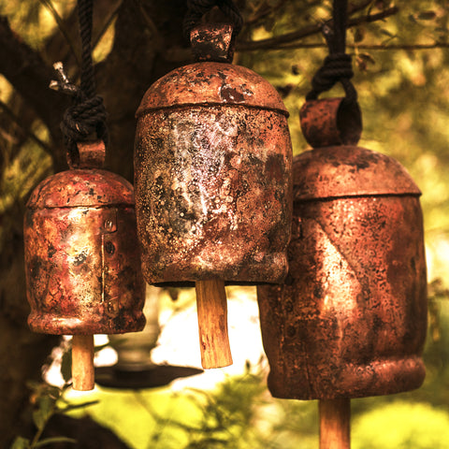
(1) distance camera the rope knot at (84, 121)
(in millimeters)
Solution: approximately 714 millimeters
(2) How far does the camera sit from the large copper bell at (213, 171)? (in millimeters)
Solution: approximately 649 millimeters
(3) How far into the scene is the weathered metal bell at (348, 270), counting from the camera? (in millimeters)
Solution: approximately 738 millimeters
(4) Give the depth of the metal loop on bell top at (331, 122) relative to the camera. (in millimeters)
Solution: approximately 780 millimeters
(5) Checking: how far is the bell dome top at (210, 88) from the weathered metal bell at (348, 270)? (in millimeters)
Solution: approximately 163 millimeters
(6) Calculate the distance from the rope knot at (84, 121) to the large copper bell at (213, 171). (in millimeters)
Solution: approximately 111 millimeters
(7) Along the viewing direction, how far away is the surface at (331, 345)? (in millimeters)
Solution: approximately 738 millimeters
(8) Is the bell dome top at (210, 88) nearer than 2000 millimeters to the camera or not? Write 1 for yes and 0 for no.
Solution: 1
